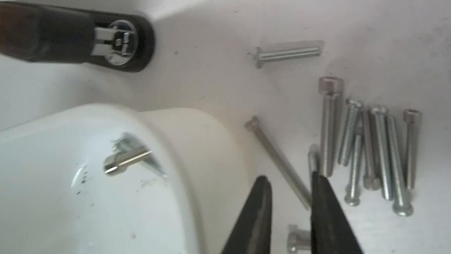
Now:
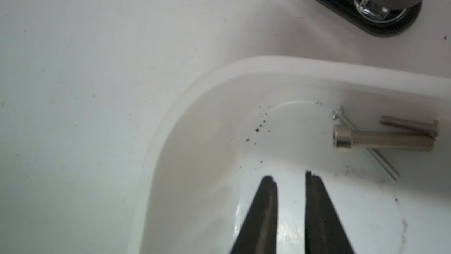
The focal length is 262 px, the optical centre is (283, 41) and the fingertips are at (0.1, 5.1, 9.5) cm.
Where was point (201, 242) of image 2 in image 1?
out of view
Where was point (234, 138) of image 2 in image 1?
[62, 198]
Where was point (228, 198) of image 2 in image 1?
[74, 244]
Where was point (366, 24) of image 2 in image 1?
[121, 68]
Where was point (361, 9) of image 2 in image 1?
[110, 60]
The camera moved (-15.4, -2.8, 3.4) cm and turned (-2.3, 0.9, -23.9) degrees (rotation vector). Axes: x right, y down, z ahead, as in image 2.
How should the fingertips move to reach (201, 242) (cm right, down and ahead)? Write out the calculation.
Same point in image 1: out of view, so can't triangulate
Depth ~ 12.8 cm
Right of the camera ~ -4.0 cm
Down from the camera ~ 9.1 cm
From the fingertips = (right, down, depth) - fingertips = (-4.0, 9.1, 12.8) - (0.1, 5.1, 9.5) = (-4.1, 4.0, 3.3) cm
Between the fingers? no
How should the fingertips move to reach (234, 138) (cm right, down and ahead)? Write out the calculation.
Same point in image 1: (62, 198)
Lens distortion: small
Without the rotation = (62, 198) rotated by (2.3, -0.9, 23.9) degrees = (16, 84)
Disparity in x = 16 - 234 = -218 px
Pixels from centre = 16 - 283 = -267 px
Depth = (focal length * move right - pixels from centre * move ahead) / disparity = (262 * (-15.4) - (-267) * 3.4) / (-218) = (-4034.8 - (-907.8)) / (-218) = -3127 / (-218) = 14.3 cm
Right of the camera ~ -2.7 cm
Down from the camera ~ 4.9 cm
From the fingertips = (right, down, depth) - fingertips = (-2.7, 4.9, 14.3) - (0.1, 5.1, 9.5) = (-2.8, -0.2, 4.8) cm
Between the fingers? no
